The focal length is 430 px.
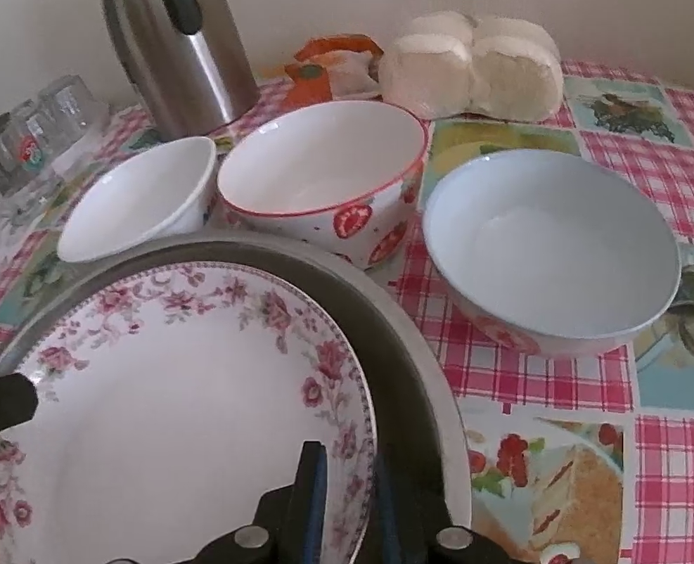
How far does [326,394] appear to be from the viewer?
0.152 m

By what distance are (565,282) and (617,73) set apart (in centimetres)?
36.4

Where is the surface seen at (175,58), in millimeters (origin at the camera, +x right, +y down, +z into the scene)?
(-166, -226, 363)

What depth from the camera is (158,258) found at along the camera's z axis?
0.643ft

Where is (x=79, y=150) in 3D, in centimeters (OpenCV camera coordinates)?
(-37.1, -19.8, 50.5)

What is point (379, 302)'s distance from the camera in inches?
6.15

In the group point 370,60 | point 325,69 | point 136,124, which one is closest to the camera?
point 325,69

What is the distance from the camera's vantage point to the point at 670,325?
0.179 meters

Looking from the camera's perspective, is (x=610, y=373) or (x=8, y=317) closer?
(x=610, y=373)

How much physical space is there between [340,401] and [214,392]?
0.062 m

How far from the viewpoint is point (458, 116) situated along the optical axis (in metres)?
0.336

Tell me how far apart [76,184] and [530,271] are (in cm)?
48.7

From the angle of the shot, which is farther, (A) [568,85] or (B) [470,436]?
(A) [568,85]

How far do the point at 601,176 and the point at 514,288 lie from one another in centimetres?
7.7

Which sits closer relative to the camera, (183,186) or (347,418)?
(347,418)

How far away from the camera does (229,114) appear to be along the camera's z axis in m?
0.422

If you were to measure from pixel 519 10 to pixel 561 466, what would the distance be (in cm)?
49.1

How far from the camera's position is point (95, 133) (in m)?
0.532

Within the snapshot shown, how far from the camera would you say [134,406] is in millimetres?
176

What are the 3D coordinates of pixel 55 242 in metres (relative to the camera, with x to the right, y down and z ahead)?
(-0.288, -0.049, 0.357)

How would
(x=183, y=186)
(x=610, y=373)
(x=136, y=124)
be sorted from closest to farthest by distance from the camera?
(x=610, y=373) → (x=183, y=186) → (x=136, y=124)

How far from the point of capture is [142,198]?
0.950 ft

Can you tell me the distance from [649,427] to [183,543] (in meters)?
0.203
